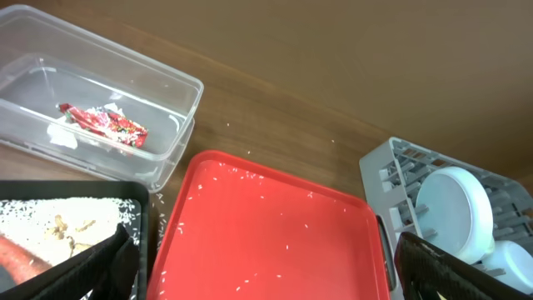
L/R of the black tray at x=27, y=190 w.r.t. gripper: left
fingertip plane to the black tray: 221 millimeters
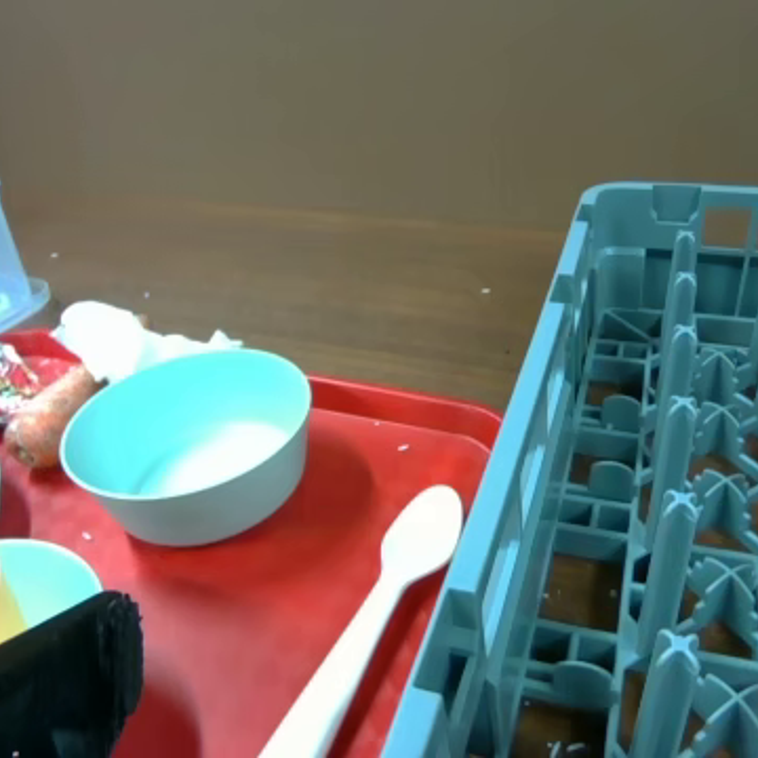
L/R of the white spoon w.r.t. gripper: left
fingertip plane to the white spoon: 180 millimeters
